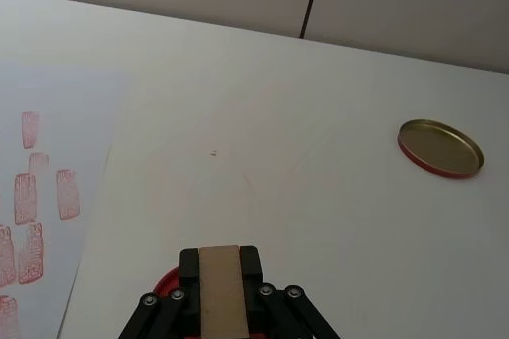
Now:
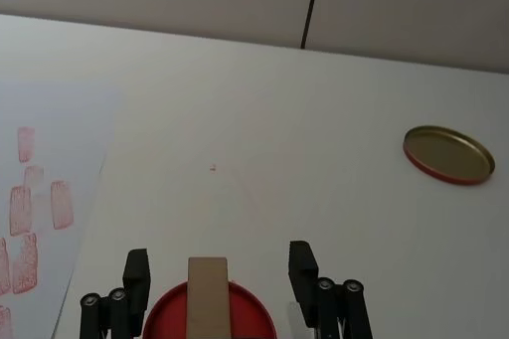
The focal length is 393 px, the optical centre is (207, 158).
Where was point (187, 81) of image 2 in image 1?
[188, 68]
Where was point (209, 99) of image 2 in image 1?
[210, 88]
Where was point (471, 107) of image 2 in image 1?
[467, 105]
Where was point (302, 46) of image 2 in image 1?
[302, 35]
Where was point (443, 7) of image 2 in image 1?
[445, 3]
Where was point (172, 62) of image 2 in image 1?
[173, 48]
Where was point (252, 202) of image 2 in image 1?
[254, 194]
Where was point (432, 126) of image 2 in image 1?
[426, 120]
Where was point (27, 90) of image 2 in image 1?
[25, 73]
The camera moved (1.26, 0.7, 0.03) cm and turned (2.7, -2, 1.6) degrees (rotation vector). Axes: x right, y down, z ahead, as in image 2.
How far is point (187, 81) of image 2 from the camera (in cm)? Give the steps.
In image 1: (188, 68)
Lens distortion: small
Corrected for the turn = (188, 68) rotated by (-2.7, 2, -1.6) degrees = (200, 88)
Disparity in x = 200 - 187 = 13 px
Pixels from centre = 200 - 207 = -7 px
Depth = (focal length * move right - pixels from centre * move ahead) / disparity = (393 * 1.26 - (-7) * 0.03) / 13 = (495.18 - (-0.21)) / 13 = 495.39 / 13 = 38.1 cm
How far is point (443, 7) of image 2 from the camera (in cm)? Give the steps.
In image 1: (445, 3)
Lens distortion: small
Corrected for the turn = (445, 3) rotated by (-2.7, 2, -1.6) degrees = (455, 14)
Disparity in x = 455 - 443 = 12 px
Pixels from centre = 455 - 207 = 248 px
Depth = (focal length * move right - pixels from centre * move ahead) / disparity = (393 * 1.26 - 248 * 0.03) / 12 = (495.18 - 7.44) / 12 = 487.74 / 12 = 40.6 cm
